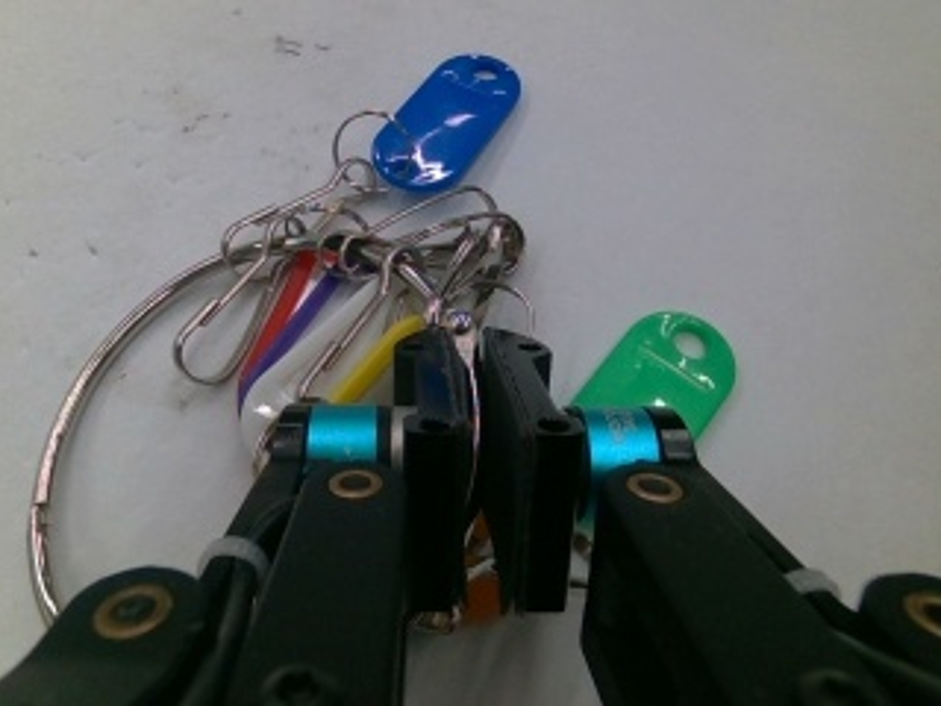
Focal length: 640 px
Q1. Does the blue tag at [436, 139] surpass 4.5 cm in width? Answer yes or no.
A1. no

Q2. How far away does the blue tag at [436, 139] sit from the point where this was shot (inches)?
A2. 5.6

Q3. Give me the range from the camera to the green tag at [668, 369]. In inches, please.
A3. 4.8

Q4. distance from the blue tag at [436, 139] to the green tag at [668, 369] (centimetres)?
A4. 7.0

